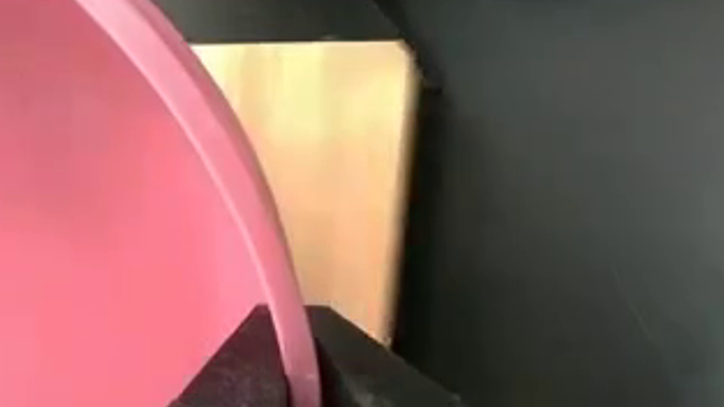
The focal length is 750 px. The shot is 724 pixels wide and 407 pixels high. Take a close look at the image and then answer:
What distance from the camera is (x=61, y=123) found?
111 millimetres

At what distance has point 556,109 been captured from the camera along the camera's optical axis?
29.8 centimetres

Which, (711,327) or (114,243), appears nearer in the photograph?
(114,243)

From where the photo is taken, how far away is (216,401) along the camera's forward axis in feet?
0.236

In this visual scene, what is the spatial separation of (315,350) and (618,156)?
0.737 ft

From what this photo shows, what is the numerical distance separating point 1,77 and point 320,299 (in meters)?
0.167

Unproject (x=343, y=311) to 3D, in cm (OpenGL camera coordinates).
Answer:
(-0.7, -3.7, -25.9)

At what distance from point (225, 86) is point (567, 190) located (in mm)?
133

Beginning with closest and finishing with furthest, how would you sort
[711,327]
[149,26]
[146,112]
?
1. [149,26]
2. [146,112]
3. [711,327]

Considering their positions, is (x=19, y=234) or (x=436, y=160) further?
(x=436, y=160)

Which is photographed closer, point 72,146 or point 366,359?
point 366,359

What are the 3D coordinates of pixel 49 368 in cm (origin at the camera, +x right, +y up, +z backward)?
(-5.6, -3.0, -12.7)

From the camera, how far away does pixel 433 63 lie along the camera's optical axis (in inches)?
12.40

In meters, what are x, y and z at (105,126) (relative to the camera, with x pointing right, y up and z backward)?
(-0.039, 0.012, -0.108)

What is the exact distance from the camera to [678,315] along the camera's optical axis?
10.89 inches

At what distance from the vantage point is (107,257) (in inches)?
4.71

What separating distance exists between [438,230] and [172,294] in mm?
198

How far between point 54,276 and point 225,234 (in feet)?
0.132

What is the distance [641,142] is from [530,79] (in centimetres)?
4.6

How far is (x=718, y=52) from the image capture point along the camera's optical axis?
28.7 cm

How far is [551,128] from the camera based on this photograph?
0.975 ft

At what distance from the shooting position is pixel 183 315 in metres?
0.115

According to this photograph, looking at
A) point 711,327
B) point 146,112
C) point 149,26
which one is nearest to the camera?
point 149,26
